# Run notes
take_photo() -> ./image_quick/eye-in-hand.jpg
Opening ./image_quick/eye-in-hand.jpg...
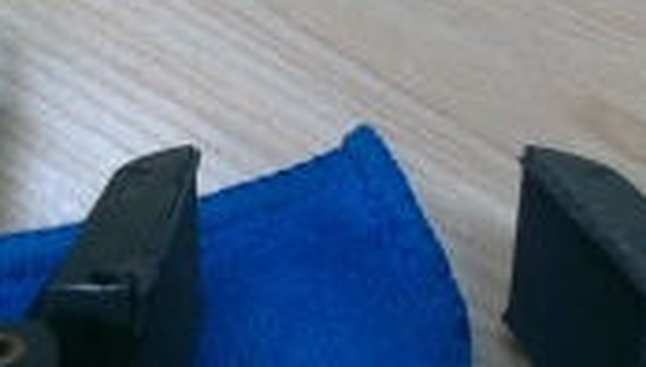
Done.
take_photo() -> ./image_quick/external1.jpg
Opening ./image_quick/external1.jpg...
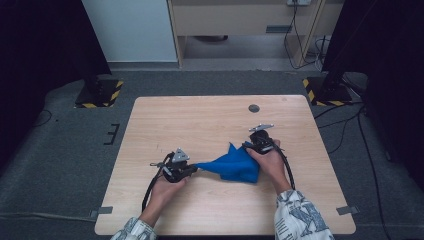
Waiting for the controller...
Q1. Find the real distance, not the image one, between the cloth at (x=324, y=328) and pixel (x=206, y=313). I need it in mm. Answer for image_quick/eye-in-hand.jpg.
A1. 14 millimeters

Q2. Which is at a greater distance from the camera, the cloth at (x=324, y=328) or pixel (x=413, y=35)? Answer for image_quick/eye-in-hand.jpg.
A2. The farther one is pixel (x=413, y=35).

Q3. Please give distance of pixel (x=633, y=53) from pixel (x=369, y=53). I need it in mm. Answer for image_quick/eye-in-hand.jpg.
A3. ~43 millimeters

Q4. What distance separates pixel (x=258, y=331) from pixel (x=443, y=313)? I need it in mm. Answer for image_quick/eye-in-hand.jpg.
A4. ~21 millimeters

